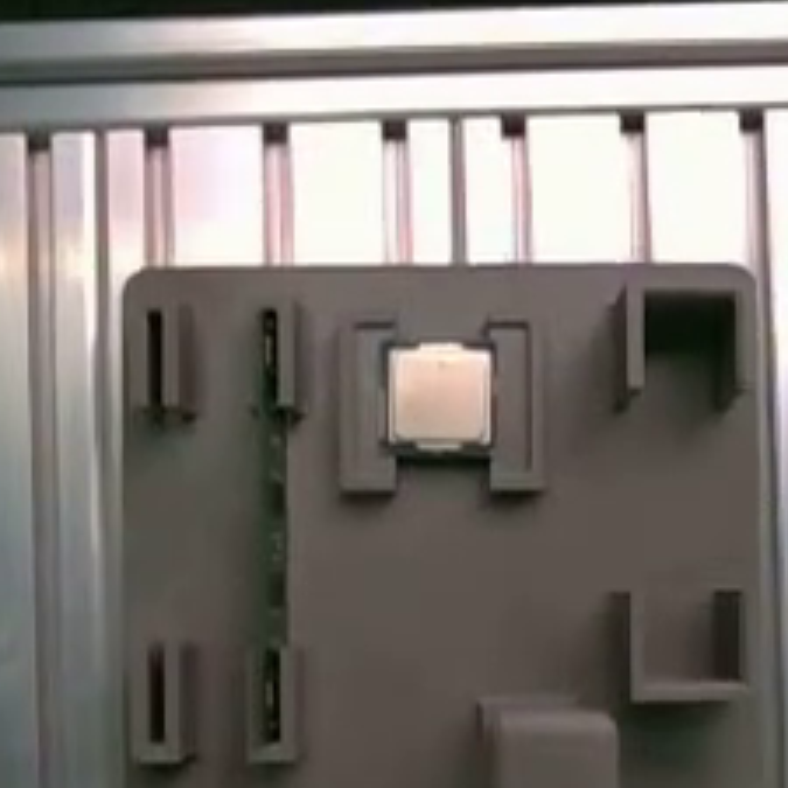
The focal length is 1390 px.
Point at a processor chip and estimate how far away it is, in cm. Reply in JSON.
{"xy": [436, 394], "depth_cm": 43.7}
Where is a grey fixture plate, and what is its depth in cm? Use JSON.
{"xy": [446, 597], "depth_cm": 44.8}
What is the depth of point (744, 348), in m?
0.417
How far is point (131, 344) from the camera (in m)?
0.436
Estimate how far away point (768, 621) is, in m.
0.459
